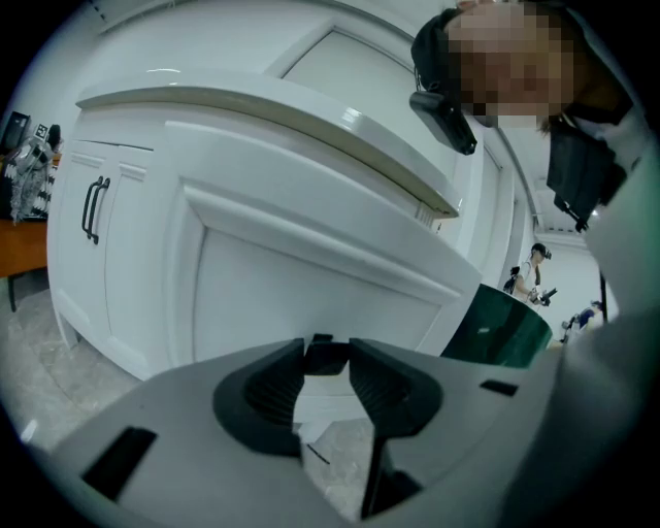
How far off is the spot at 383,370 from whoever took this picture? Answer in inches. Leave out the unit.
2.5

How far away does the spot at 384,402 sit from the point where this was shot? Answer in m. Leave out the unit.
0.061

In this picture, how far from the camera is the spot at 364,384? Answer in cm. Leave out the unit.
8.1

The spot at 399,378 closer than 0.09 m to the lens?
yes

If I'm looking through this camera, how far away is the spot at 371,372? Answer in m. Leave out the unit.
0.074

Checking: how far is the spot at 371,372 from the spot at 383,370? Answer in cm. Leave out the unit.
1.3

